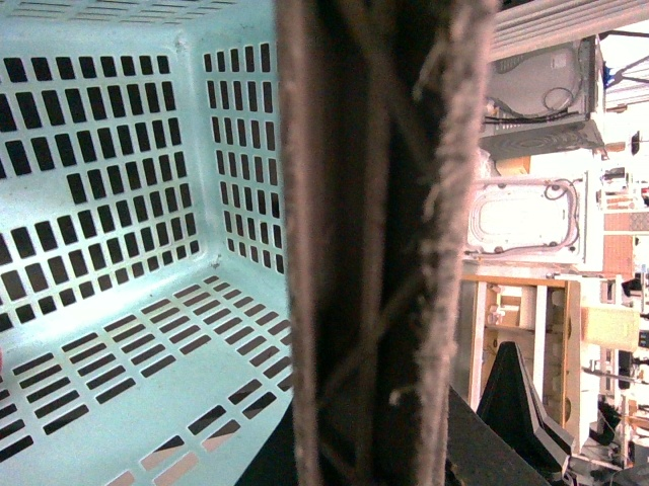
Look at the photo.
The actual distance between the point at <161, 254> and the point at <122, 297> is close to 1.8 in.
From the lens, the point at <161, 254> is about 13.6 in away.
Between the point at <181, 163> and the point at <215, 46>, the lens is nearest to the point at <215, 46>.
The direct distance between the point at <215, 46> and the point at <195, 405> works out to 9.7 in.
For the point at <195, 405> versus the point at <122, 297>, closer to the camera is the point at <195, 405>.
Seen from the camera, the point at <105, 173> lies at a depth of 11.4 in.
